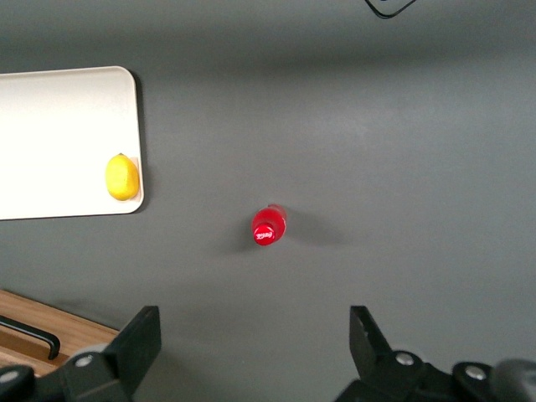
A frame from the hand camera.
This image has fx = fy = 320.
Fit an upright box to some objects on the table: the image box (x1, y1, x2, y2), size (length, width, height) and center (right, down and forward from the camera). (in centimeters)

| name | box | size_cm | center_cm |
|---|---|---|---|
| red bottle | [251, 204, 286, 246] | [4.7, 4.1, 18.2] | [0.5, 3.1, 51.2] |

